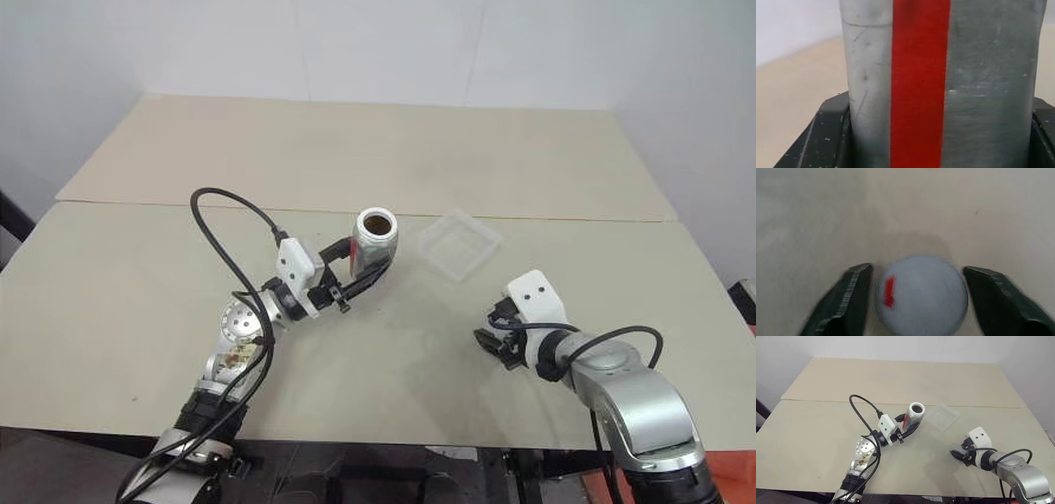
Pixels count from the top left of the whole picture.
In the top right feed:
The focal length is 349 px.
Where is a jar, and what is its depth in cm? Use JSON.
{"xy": [941, 88], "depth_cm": 6.0}
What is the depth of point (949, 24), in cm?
5.8
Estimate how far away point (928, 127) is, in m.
0.062
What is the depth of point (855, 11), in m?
0.064
